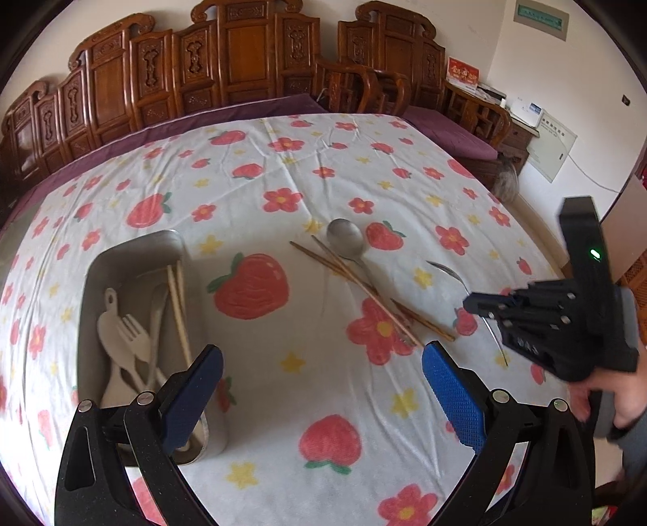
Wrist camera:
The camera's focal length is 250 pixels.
(1) Could you estimate how far the small spoon @ (x=449, y=272) is from the camera?
A: 575 mm
B: 282 mm
Solution: B
(2) Compare the spot at (x=335, y=68) with the metal tray @ (x=134, y=251): which one is closer to the camera?
A: the metal tray @ (x=134, y=251)
B: the spot at (x=335, y=68)
Solution: A
(3) So how far away from us is the large spoon @ (x=346, y=239) in this picture?
A: 67 mm
B: 175 mm
C: 108 mm
D: 282 mm
Solution: D
(4) Compared with the spot at (x=204, y=364), is the spot at (x=466, y=92) farther from the camera?
A: No
B: Yes
Solution: B
(5) Which is nearer in depth, the spot at (x=282, y=342) or the spot at (x=161, y=210)?
A: the spot at (x=282, y=342)
B: the spot at (x=161, y=210)
Solution: A
(6) Depth to the spot at (x=447, y=238), please.
A: 172 mm
B: 319 mm
Solution: B
